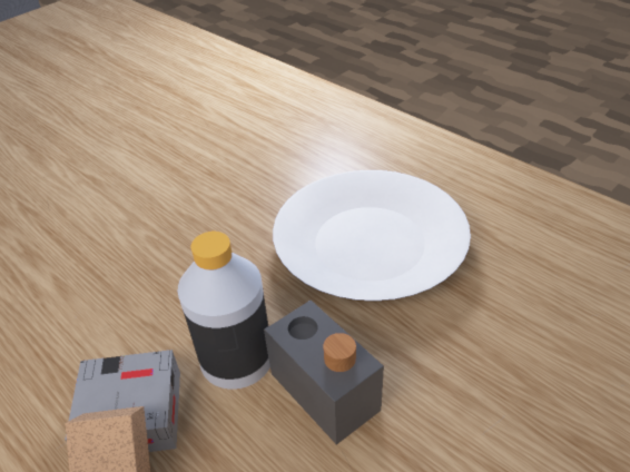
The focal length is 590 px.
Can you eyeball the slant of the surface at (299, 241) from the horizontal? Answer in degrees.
26
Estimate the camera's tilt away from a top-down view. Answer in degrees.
48
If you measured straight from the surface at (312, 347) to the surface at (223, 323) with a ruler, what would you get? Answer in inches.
2.9
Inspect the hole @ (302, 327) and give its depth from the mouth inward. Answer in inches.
0.4
